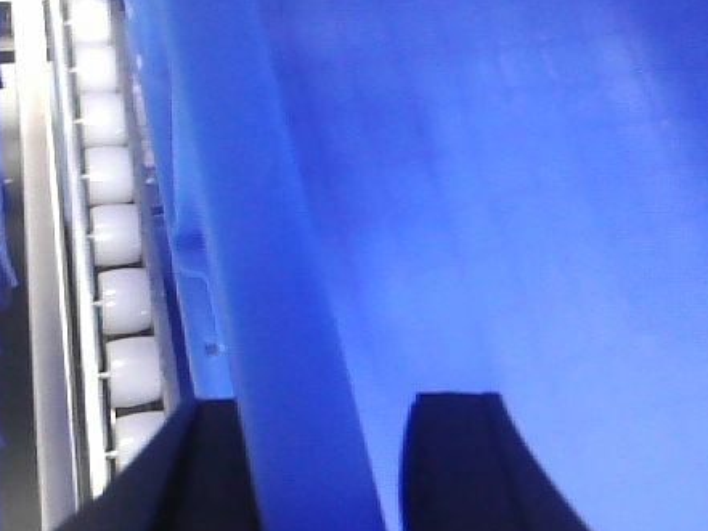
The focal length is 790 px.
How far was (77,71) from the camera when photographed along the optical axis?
427mm

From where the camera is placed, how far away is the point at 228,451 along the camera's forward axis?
9.8 centimetres

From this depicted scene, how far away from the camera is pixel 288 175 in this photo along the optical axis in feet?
0.417

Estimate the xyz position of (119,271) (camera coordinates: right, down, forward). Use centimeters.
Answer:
(-11.4, 0.3, 38.4)

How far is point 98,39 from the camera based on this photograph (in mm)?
433

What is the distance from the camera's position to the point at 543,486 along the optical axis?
0.087 metres

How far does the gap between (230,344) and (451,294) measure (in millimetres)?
187

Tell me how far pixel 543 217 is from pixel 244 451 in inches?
9.09

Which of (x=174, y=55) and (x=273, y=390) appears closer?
(x=273, y=390)

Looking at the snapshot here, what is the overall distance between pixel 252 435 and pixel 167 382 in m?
0.278

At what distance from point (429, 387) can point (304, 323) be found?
16.9 cm

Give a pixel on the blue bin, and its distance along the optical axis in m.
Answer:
[538,190], 0.310 m

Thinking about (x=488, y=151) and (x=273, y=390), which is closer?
(x=273, y=390)

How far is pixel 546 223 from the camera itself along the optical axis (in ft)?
1.005

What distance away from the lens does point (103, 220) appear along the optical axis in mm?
394

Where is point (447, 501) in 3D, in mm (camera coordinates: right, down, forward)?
(10, 24, 85)

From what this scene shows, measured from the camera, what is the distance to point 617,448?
11.25 inches

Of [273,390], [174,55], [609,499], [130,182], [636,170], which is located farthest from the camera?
[130,182]
